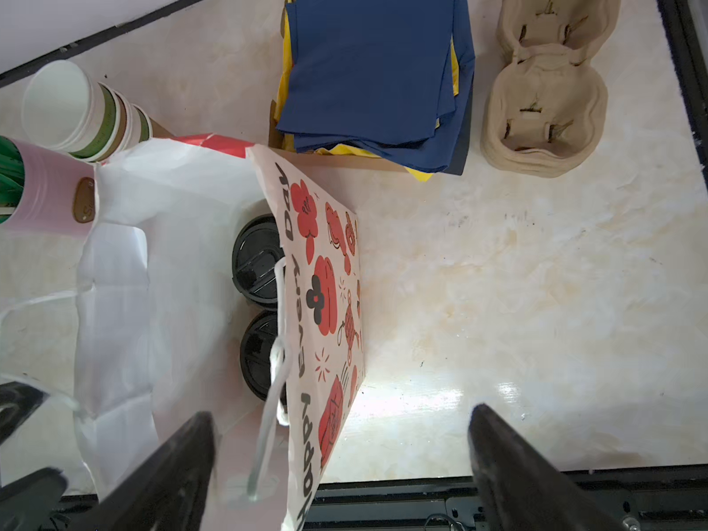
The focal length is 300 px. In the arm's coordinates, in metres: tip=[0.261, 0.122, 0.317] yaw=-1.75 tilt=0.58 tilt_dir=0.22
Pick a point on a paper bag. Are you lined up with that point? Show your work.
Paper bag: pixel (164, 314)
Spot straight below the gripper: (397, 308)
Offset right in the image ≈ -0.170 m
Offset up in the image ≈ 0.013 m, after correcting for the viewing angle (in raw pixels, the point is below the landing spot)
Image right, in the arm's axes = (cos(yaw), sin(yaw)) = (cos(-1.75), sin(-1.75)) = (-0.178, -0.984)
Image up, in the arm's axes = (-sin(yaw), cos(yaw)) = (0.984, -0.178)
Move = offset right · image right + offset up · image up = -0.170 · (-0.178, -0.984) + 0.013 · (0.984, -0.178) = (0.043, 0.165) m
New position = tip + move = (0.261, 0.122) + (0.043, 0.165) = (0.304, 0.287) m
Length of the move = √(0.043² + 0.165²) = 0.171 m
Lined up (within 0.02 m)? 0.171 ≥ 0.02, so no
